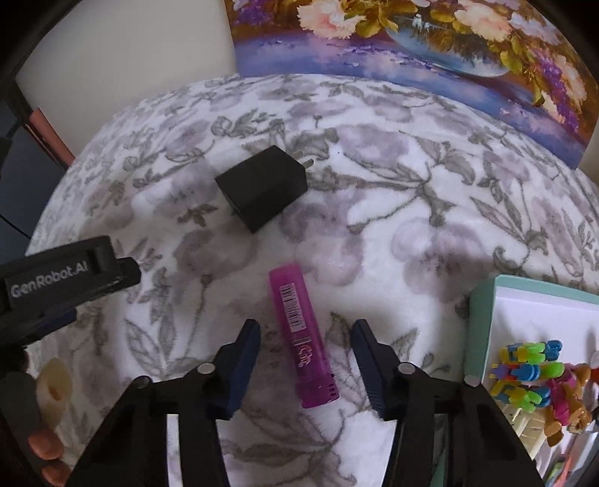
1. Please compute the straight-line distance between pixel (x=479, y=396) and pixel (x=385, y=433). Give it in metres. No need to be exact. Number only.
0.07
2. Using depth, how far is pixel (x=133, y=326) from pixel (x=445, y=342) in metres? No need to be exact. Number only.
0.22
3. Measure how much further back pixel (x=380, y=203) is relative to pixel (x=479, y=396). Give it in metres. No need to be exact. Number only.
0.09
4. Looking at this photo, what's the depth of pixel (x=188, y=286) in metres? No need to be exact. Number only.
0.15
5. How far from the camera would you say pixel (x=133, y=326) is in metres? No need to be exact. Number only.
0.14
